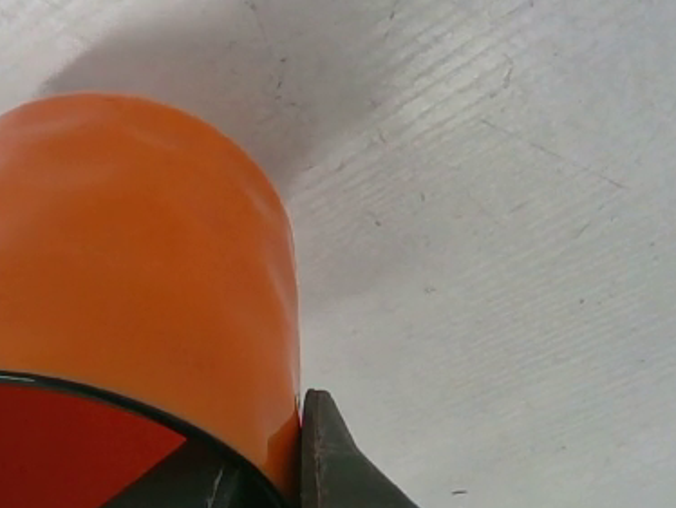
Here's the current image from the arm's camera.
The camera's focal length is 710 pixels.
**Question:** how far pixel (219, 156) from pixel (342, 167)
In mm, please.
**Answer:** about 56 millimetres

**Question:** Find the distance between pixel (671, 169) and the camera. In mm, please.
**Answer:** about 203 millimetres

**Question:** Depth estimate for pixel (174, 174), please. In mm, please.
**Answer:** about 134 millimetres

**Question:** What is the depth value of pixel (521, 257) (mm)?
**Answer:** about 217 millimetres

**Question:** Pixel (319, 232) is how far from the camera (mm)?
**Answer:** about 210 millimetres

